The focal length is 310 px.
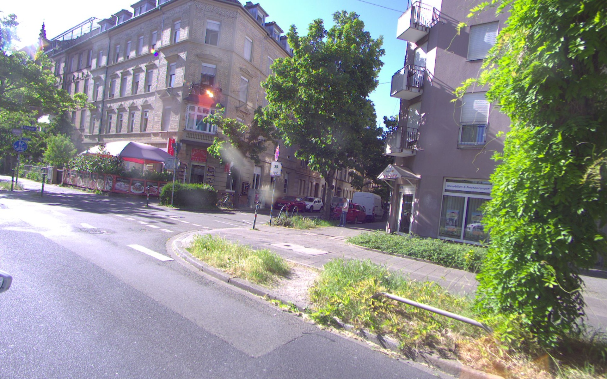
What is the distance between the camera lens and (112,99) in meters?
32.3

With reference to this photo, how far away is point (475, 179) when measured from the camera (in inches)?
514

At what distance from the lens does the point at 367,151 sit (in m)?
35.9

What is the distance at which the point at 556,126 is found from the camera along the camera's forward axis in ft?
11.4

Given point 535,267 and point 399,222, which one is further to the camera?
point 399,222

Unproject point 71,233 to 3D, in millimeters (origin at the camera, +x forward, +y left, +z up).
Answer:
(7247, 5422, -791)

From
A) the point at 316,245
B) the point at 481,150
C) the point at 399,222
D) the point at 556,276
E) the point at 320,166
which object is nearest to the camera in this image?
the point at 556,276

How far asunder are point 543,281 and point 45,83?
2738 cm

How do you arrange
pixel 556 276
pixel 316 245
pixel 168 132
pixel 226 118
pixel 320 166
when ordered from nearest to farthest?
1. pixel 556 276
2. pixel 316 245
3. pixel 320 166
4. pixel 226 118
5. pixel 168 132

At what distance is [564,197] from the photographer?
3423mm

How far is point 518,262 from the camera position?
11.8ft

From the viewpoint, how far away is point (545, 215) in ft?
11.5

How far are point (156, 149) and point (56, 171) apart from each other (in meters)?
8.45

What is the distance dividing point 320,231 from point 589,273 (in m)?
10.9

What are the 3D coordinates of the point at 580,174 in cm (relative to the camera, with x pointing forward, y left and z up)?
(328, -290, 24)

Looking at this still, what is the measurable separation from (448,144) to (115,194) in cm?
1853

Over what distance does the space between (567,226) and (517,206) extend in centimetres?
54

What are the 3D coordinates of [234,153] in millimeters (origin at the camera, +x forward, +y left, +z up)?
(20984, 4746, 2878)

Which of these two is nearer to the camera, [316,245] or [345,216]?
[316,245]

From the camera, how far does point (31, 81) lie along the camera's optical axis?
19.5 meters

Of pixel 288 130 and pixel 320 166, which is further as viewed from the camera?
pixel 320 166

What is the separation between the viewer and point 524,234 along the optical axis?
137 inches

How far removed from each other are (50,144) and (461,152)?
33.1 m
